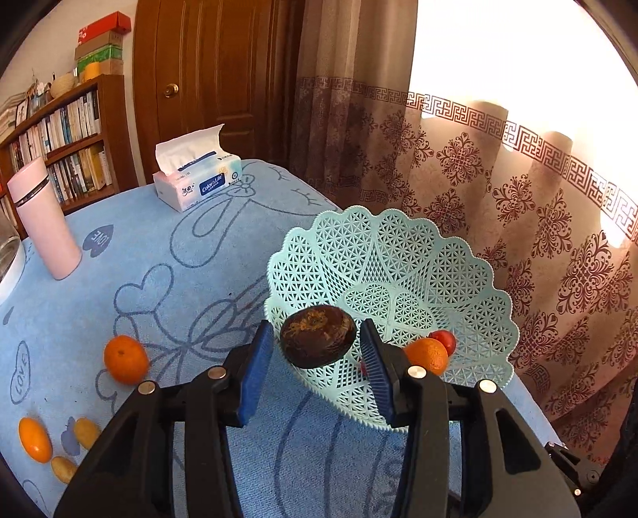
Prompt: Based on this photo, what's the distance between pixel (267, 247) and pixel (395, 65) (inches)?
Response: 29.7 inches

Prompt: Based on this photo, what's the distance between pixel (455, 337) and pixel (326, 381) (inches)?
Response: 5.4 inches

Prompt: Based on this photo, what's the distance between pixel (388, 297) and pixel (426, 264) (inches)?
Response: 2.3 inches

